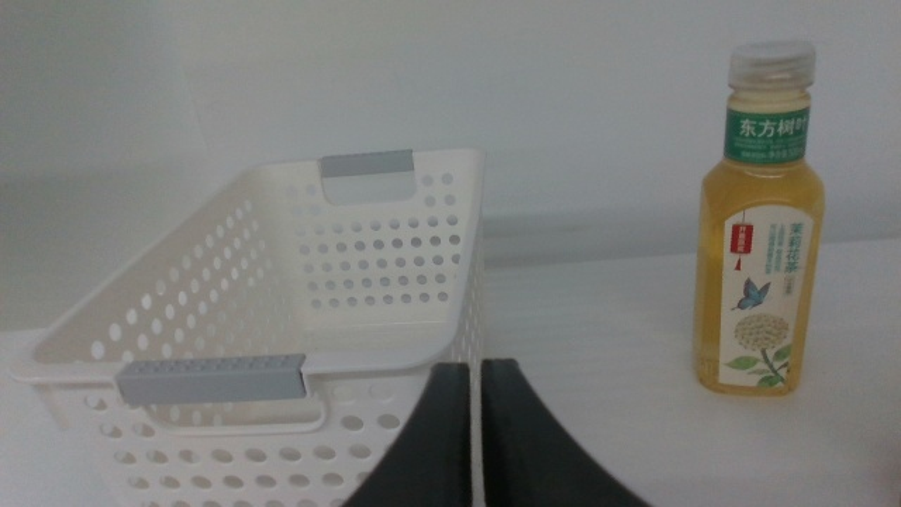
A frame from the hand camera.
<question>In this picture, the juice bottle near column 762, row 218 is left of the gripper or right?</question>
<answer>right</answer>
<question>In this picture, the dustbin near column 282, row 324 is left of the gripper or right?</question>
<answer>left</answer>
<question>How much approach distance remains between the fingertips and the dustbin near column 282, row 324? A rough figure will do.</question>
<answer>34 cm</answer>
